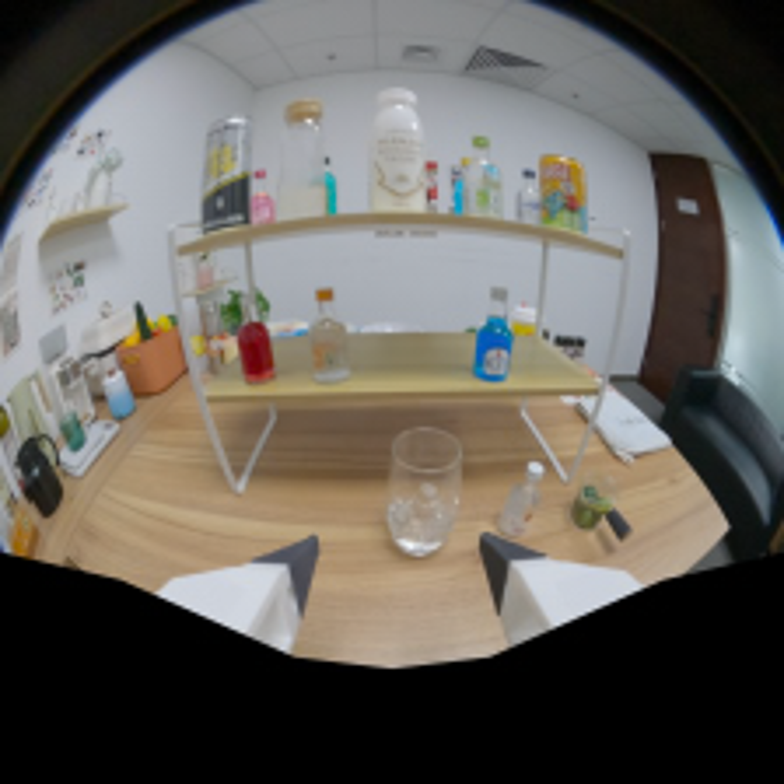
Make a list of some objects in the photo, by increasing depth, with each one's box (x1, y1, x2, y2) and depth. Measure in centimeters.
yellow beverage can: [539, 154, 588, 234]; 21.3 cm
clear bottle with orange cap: [276, 98, 326, 220]; 21.5 cm
white bottle: [368, 88, 427, 214]; 22.1 cm
small clear bottle: [466, 136, 504, 217]; 22.4 cm
white bottle: [497, 462, 546, 536]; 29.0 cm
green jigger: [570, 472, 616, 528]; 29.2 cm
red liquid bottle: [238, 294, 276, 385]; 29.6 cm
blue liquid bottle: [472, 287, 514, 382]; 30.0 cm
small clear bottle: [308, 287, 350, 382]; 30.5 cm
clear drinking glass: [388, 427, 462, 556]; 30.6 cm
white bottle: [518, 168, 542, 224]; 31.1 cm
two-tier shelf rack: [168, 214, 630, 494]; 36.0 cm
orange basket: [116, 326, 186, 396]; 58.9 cm

